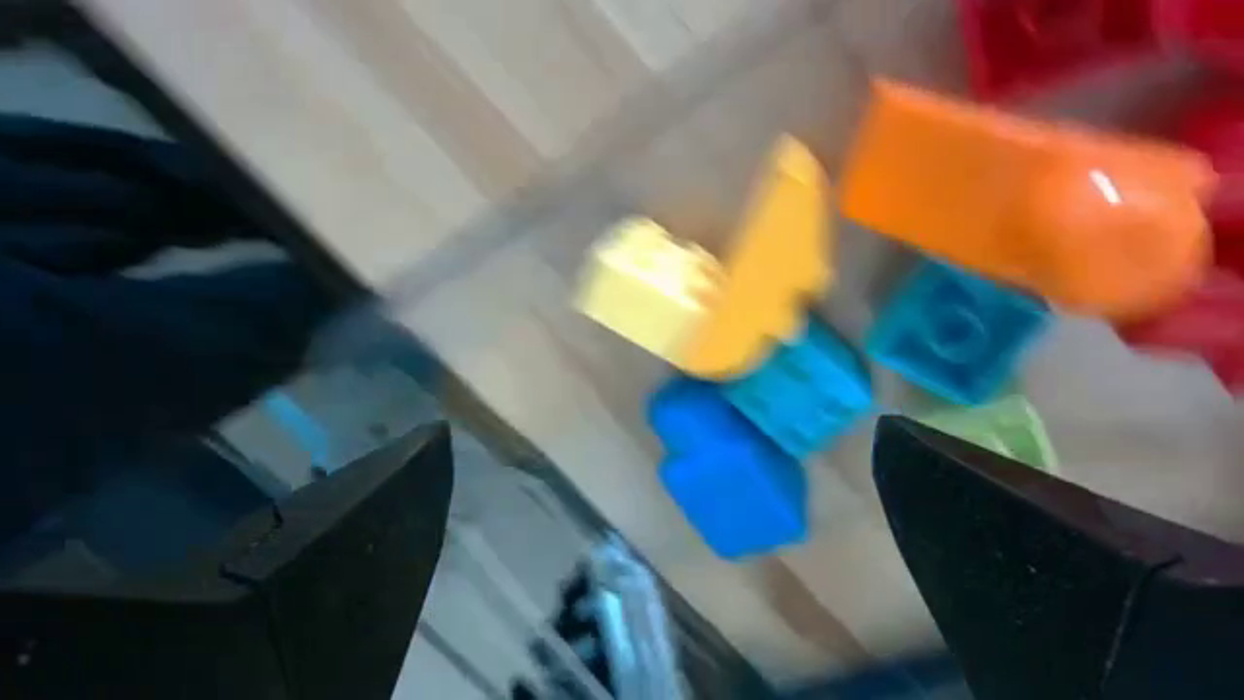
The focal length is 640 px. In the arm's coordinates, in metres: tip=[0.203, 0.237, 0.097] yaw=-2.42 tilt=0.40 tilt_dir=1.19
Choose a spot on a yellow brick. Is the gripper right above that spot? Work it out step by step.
Yellow brick: pixel (650, 282)
Where the gripper would land: (756, 292)
Offset right in the picture ~ -0.029 m
Offset up in the picture ~ -0.003 m
Picture right, in the arm's axes = (cos(yaw), sin(yaw)) = (cos(-2.42), sin(-2.42)) = (-0.751, -0.661)
Picture up, in the arm's axes = (-sin(yaw), cos(yaw)) = (0.661, -0.751)
Move = offset right * picture right + offset up * picture up = -0.029 * (-0.751, -0.661) + (-0.003) * (0.661, -0.751) = (0.020, 0.021) m
Target = tip + move = (0.203, 0.237) + (0.020, 0.021) = (0.223, 0.258) m
Length of the move = sqrt(0.020**2 + 0.021**2) = 0.029 m
Lined up (within 0.02 m)? 0.029 >= 0.02, so no
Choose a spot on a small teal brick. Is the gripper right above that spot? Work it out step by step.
Small teal brick: pixel (805, 395)
Where the gripper would land: (756, 292)
Offset right in the picture ~ 0.017 m
Offset up in the picture ~ -0.032 m
Picture right, in the arm's axes = (cos(yaw), sin(yaw)) = (cos(-2.42), sin(-2.42)) = (-0.751, -0.661)
Picture up, in the arm's axes = (-sin(yaw), cos(yaw)) = (0.661, -0.751)
Move = offset right * picture right + offset up * picture up = 0.017 * (-0.751, -0.661) + (-0.032) * (0.661, -0.751) = (-0.034, 0.013) m
Target = tip + move = (0.203, 0.237) + (-0.034, 0.013) = (0.169, 0.250) m
Length of the move = sqrt((-0.034)**2 + 0.013**2) = 0.036 m
Lined up (within 0.02 m)? 0.036 >= 0.02, so no
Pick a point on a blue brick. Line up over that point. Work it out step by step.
Blue brick: pixel (957, 329)
Where the gripper would land: (756, 292)
Offset right in the picture ~ 0.050 m
Offset up in the picture ~ -0.005 m
Picture right, in the arm's axes = (cos(yaw), sin(yaw)) = (cos(-2.42), sin(-2.42)) = (-0.751, -0.661)
Picture up, in the arm's axes = (-sin(yaw), cos(yaw)) = (0.661, -0.751)
Move = offset right * picture right + offset up * picture up = 0.050 * (-0.751, -0.661) + (-0.005) * (0.661, -0.751) = (-0.041, -0.029) m
Target = tip + move = (0.203, 0.237) + (-0.041, -0.029) = (0.162, 0.208) m
Length of the move = sqrt((-0.041)**2 + (-0.029)**2) = 0.050 m
Lined up before the move (within 0.02 m)? 0.050 >= 0.02, so no
